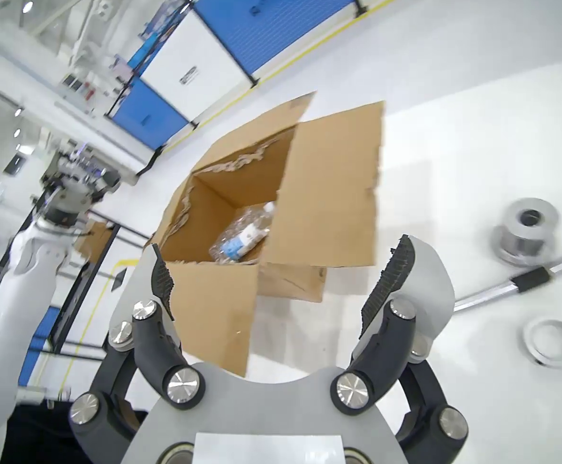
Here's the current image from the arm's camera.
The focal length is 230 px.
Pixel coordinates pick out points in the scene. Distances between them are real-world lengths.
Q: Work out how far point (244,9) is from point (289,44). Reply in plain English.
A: distance from point (244,9) to point (289,44) is roughly 0.58 meters
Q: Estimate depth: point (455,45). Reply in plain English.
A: The distance from the camera to point (455,45) comes out to 1.28 meters.
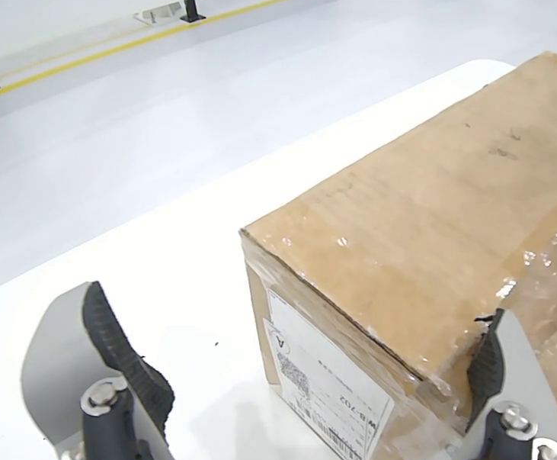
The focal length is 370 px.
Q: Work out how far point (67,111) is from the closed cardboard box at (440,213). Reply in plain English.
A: distance from point (67,111) to the closed cardboard box at (440,213) is roughly 2.31 meters
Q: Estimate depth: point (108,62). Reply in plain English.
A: The distance from the camera to point (108,62) comes out to 2.47 meters.
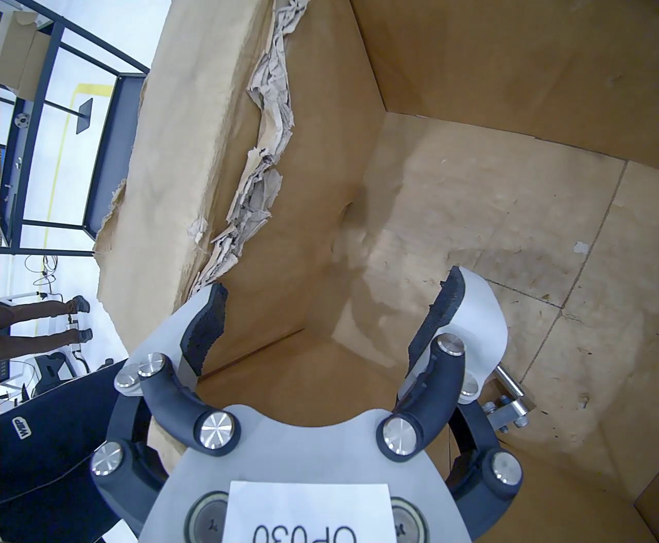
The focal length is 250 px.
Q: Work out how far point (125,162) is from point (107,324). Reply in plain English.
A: distance from point (125,162) to point (107,324) is roughly 1.24 meters
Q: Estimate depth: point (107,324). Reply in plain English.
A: The distance from the camera to point (107,324) comes out to 1.69 meters.
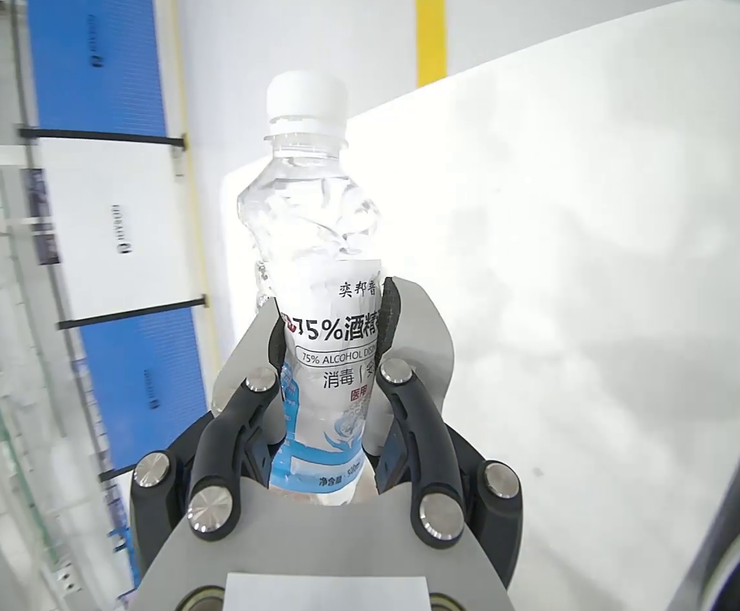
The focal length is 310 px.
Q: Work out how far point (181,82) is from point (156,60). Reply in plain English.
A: distance from point (181,82) to point (156,60) is roughly 0.25 meters
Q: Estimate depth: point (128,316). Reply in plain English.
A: The distance from the camera to point (128,316) comes out to 2.39 meters.
